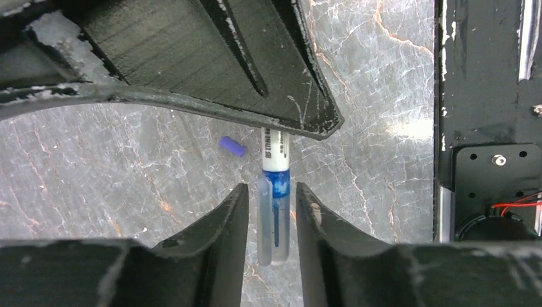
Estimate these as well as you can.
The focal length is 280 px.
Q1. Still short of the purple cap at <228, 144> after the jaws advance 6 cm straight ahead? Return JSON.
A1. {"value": true}

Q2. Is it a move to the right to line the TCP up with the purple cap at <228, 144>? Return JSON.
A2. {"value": false}

